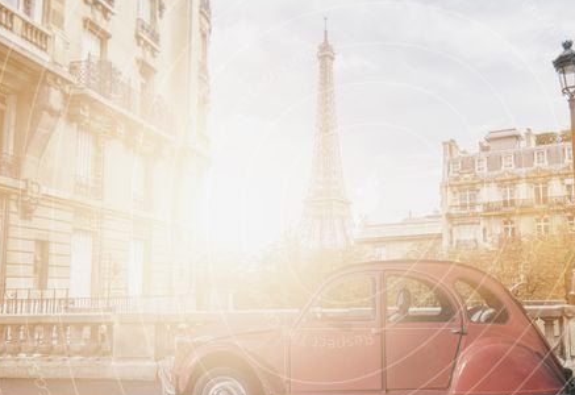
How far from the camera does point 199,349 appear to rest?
4.21 metres

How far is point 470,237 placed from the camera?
9.97m

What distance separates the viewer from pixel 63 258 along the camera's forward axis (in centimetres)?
1469

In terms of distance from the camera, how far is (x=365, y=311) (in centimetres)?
426

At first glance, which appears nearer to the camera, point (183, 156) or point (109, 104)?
point (109, 104)

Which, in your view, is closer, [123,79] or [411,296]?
[411,296]

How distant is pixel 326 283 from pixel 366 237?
8.68 meters

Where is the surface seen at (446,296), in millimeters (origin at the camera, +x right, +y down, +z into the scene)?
(1373, 855, 3718)

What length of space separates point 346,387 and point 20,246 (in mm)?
12376

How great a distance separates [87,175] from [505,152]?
13.1 metres

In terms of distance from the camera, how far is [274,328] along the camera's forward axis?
13.3 ft

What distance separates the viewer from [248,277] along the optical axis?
17233 mm

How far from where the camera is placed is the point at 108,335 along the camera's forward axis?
23.7ft

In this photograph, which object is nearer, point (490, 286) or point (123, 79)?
point (490, 286)

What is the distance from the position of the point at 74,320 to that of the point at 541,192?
13.8m

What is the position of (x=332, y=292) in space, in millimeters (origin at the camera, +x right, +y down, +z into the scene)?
(453, 935, 4382)

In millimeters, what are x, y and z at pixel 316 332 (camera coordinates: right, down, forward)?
(264, 1166, 3866)

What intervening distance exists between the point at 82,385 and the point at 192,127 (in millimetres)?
14637

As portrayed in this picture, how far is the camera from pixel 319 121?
40981 mm

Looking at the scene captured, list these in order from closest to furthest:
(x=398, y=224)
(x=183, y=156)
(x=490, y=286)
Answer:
1. (x=490, y=286)
2. (x=398, y=224)
3. (x=183, y=156)

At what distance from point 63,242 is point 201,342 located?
1192 centimetres

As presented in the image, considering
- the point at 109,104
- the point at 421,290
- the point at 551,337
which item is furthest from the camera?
the point at 109,104

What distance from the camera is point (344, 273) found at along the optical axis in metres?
3.92
